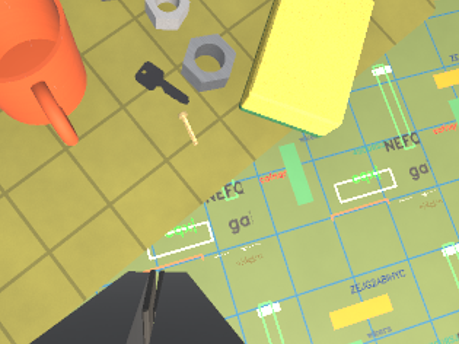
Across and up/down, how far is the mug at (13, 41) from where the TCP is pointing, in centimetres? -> 13.4 to the left / 7.6 up
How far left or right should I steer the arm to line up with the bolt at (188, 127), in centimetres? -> 0.6 to the right
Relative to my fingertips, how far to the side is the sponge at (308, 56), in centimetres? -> 9.7 to the right
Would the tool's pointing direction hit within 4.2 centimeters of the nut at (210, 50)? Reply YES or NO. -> NO.
